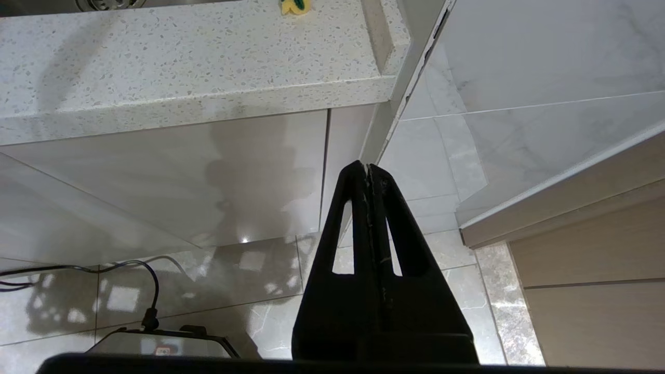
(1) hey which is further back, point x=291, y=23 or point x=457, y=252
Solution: Point x=457, y=252
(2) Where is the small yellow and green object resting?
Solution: It is on the speckled countertop, near its far edge in the view.
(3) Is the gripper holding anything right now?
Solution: No, nothing can be seen between its fingers.
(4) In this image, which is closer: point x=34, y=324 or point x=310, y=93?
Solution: Point x=310, y=93
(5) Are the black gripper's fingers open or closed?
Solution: Closed, or very nearly so.
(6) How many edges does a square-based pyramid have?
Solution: Eight edges
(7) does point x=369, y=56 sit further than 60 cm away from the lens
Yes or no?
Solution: No
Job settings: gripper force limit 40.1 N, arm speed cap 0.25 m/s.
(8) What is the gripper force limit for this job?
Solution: 40.1 N
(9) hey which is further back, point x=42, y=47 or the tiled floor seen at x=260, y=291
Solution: The tiled floor seen at x=260, y=291
